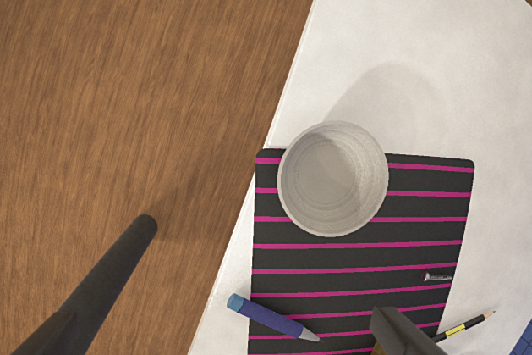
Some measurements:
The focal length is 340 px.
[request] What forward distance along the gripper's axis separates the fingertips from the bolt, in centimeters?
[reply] About 21.5 cm along the axis.
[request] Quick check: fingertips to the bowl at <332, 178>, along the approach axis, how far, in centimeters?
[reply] 22.4 cm forward.
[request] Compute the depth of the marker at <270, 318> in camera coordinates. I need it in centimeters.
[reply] About 33.9 cm from the camera.
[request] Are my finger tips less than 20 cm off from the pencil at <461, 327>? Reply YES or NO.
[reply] NO.
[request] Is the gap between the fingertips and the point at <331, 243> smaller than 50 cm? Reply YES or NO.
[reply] YES.
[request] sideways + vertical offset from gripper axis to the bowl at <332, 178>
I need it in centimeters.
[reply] The move is 10.5 cm right and 0.6 cm up.
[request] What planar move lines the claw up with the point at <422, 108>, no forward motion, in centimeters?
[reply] It needs 20.4 cm right and 7.9 cm up.
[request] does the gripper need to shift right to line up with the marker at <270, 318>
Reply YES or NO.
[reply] YES.
